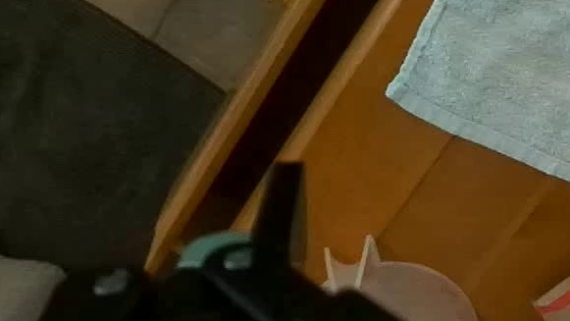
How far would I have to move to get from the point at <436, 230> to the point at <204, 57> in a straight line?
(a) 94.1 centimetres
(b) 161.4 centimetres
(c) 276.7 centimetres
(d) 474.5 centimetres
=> a
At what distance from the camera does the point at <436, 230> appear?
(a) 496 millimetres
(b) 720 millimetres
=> a
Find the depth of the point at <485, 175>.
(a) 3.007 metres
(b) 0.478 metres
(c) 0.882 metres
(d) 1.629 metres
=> b
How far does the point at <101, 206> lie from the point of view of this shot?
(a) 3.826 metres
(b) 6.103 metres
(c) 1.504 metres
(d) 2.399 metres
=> c
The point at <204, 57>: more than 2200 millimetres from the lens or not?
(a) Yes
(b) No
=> b
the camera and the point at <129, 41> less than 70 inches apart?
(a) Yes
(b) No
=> a
